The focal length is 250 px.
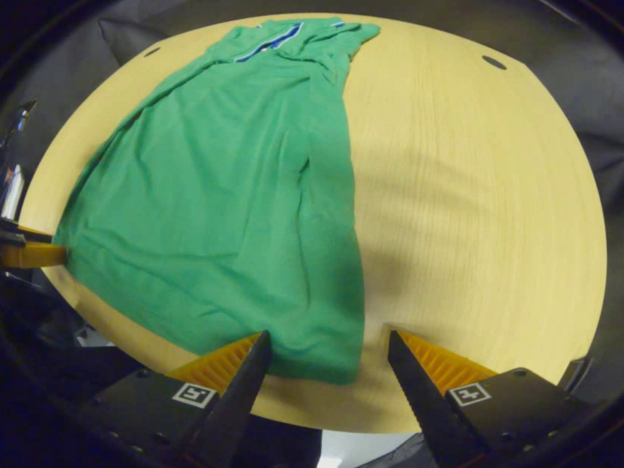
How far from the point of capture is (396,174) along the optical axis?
6.70 inches

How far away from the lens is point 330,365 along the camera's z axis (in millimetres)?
143

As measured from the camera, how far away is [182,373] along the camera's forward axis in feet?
0.279

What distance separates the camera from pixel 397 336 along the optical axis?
0.134 m

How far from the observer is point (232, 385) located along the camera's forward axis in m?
0.084

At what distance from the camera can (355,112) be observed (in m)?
0.189

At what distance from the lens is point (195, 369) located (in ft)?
0.300

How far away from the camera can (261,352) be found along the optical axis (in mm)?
130

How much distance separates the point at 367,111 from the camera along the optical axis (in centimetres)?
18.7
